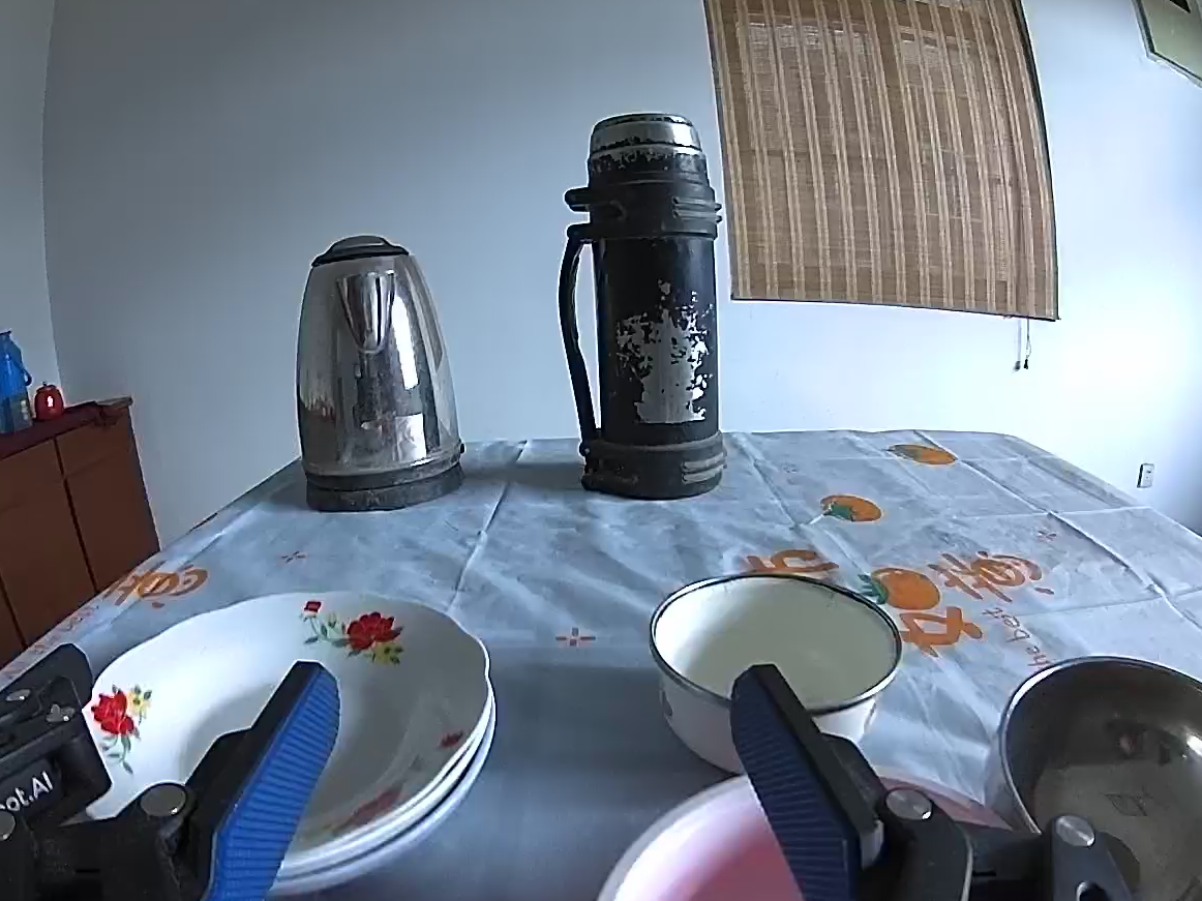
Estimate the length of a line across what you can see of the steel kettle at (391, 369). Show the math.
Physical span ~ 14.4 cm
Opposite edges: (297, 380), (447, 364)
Apparent span = sqrt((447 - 297)**2 + (380 - 364)**2) = 151 px
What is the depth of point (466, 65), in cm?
155.3
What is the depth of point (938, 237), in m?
1.535
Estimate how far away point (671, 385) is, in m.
0.514
